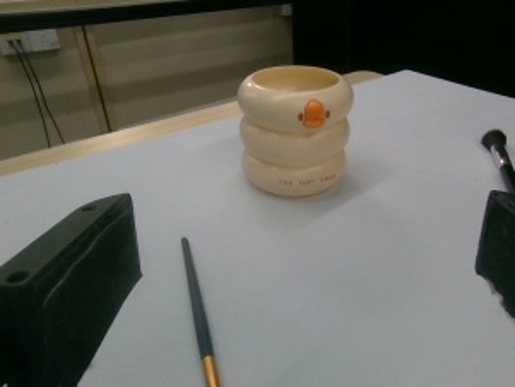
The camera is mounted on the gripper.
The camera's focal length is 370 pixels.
Q1. What's the depth of the thin dark pen located at x=195, y=297 in this frame? Use centimeters.
A1. 24.1

Q2. What's the depth of the cup in this frame? Use centimeters.
A2. 29.2

Q3. Check whether the width of the cup is under 20 centimetres.
A3. Yes.

